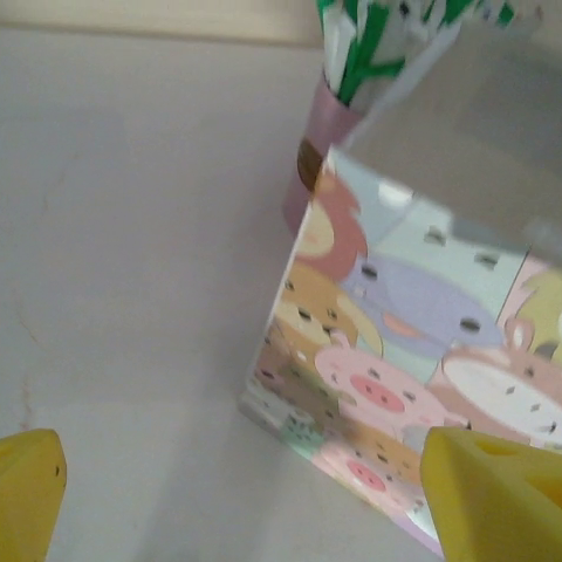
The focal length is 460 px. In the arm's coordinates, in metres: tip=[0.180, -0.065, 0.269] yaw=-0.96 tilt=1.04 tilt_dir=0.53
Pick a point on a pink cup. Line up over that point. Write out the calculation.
Pink cup: pixel (333, 120)
Going straight down, the gripper lands at: (196, 542)
Offset right in the picture ≈ 0.085 m
Offset up in the picture ≈ 0.263 m
Picture right, in the arm's axes = (cos(yaw), sin(yaw)) = (cos(-0.96), sin(-0.96)) = (0.574, -0.819)
Picture up, in the arm's axes = (-sin(yaw), cos(yaw)) = (0.819, 0.574)
Move = offset right * picture right + offset up * picture up = 0.085 * (0.574, -0.819) + 0.263 * (0.819, 0.574) = (0.264, 0.081) m
New position = tip + move = (0.180, -0.065) + (0.264, 0.081) = (0.444, 0.016) m
Length of the move = sqrt(0.264^2 + 0.081^2) = 0.276 m
Lined up to begin with (within 0.02 m)? 0.276 >= 0.02, so no
